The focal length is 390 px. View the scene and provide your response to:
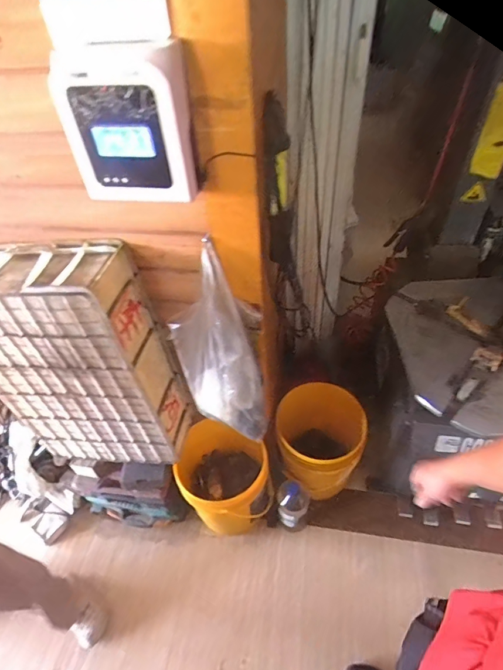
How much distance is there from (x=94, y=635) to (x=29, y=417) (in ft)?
2.198

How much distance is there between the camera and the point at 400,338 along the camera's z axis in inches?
38.76

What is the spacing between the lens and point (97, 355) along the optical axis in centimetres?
83.5

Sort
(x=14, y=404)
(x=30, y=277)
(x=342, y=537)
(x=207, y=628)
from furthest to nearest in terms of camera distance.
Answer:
(x=342, y=537) → (x=207, y=628) → (x=14, y=404) → (x=30, y=277)

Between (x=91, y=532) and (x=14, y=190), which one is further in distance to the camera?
(x=91, y=532)

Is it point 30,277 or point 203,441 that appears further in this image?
point 203,441

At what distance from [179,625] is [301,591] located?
38.3cm

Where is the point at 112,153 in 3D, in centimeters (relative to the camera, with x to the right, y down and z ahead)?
(-20.9, -27.4, 57.4)

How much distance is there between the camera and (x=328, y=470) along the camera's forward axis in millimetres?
1186

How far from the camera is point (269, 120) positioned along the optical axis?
0.751 m

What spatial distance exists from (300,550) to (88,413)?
81.6cm

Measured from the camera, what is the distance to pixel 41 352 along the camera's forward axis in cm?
85.1

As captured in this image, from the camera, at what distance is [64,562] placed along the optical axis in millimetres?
1273

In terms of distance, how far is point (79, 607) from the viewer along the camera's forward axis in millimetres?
1181

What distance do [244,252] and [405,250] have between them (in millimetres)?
857

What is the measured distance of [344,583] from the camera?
1.212 m

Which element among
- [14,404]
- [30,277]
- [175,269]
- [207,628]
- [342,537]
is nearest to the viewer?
[30,277]

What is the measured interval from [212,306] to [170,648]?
1.053 metres

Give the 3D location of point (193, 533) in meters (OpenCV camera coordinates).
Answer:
(-0.200, 0.684, 1.346)

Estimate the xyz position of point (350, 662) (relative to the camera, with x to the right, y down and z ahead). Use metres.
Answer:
(0.270, 0.891, 1.074)

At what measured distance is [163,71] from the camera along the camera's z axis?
0.481 metres

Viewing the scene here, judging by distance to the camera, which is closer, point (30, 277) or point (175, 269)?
point (30, 277)

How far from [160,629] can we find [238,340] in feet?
3.230
